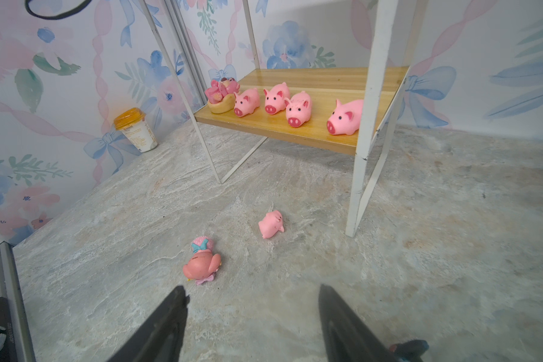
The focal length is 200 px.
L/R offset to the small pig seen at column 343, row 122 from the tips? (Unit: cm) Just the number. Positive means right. 9.1
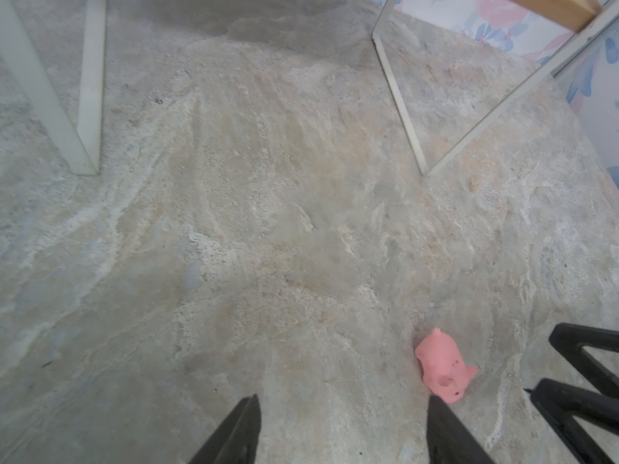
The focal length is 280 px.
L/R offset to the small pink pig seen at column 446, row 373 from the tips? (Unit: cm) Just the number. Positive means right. 7.6
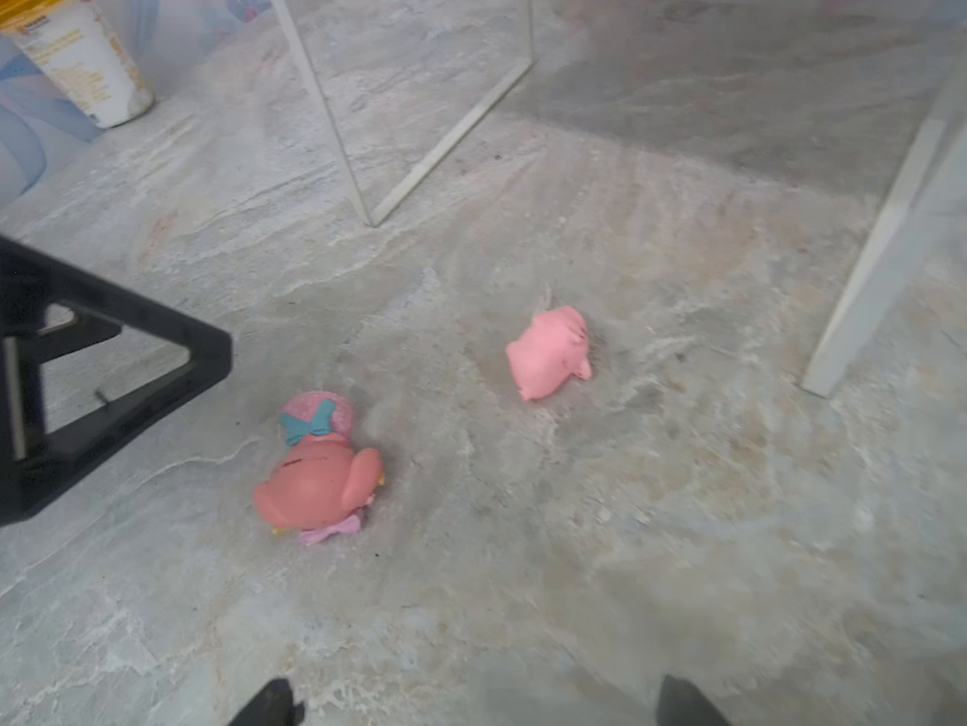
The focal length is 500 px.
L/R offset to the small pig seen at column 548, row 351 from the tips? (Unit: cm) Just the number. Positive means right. 2.8
